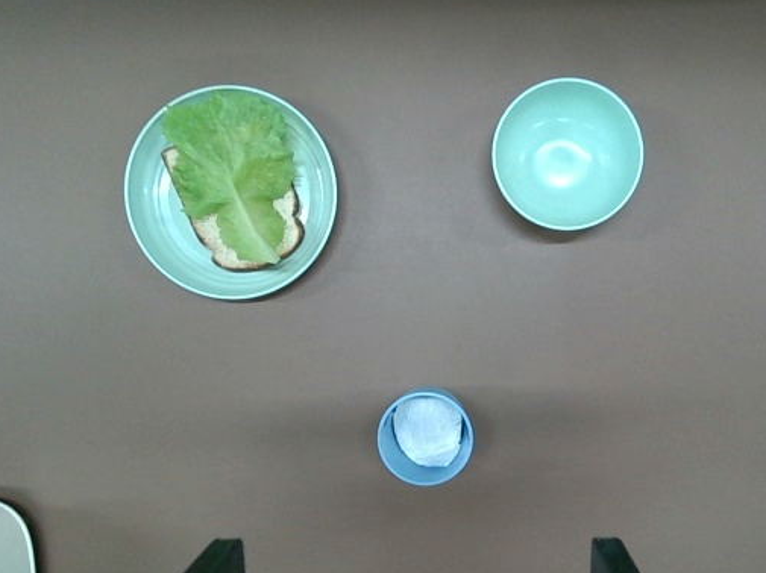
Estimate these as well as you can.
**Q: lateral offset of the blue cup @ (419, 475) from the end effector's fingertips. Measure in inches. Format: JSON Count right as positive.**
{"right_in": -1.0}

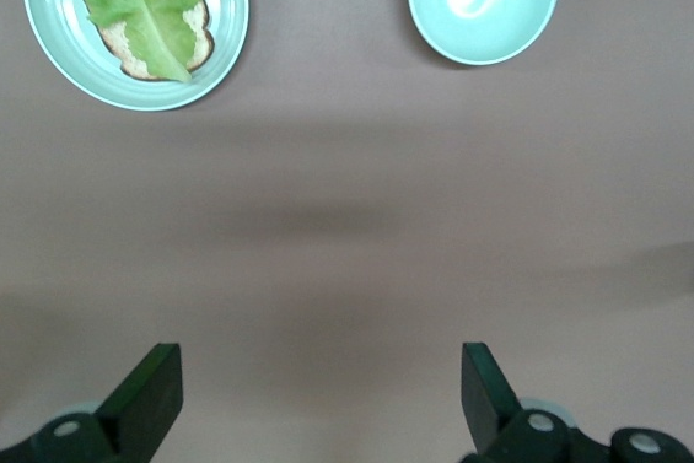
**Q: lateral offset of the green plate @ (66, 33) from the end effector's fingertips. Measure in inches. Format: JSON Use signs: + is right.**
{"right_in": -10.3}

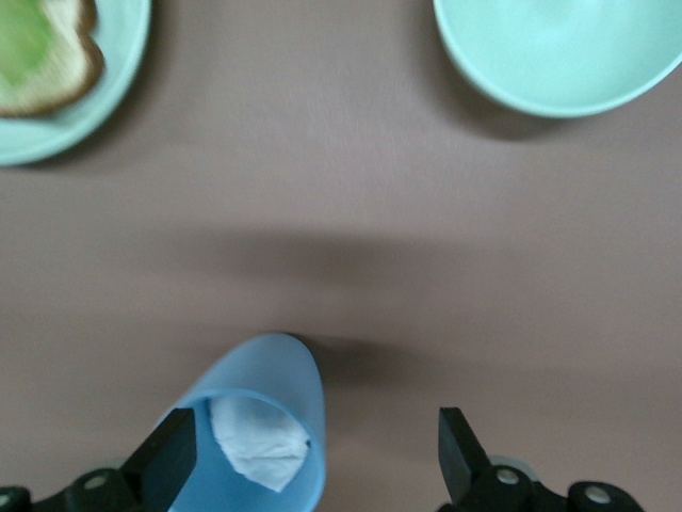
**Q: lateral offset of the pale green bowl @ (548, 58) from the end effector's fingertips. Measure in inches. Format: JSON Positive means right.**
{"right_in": 5.0}

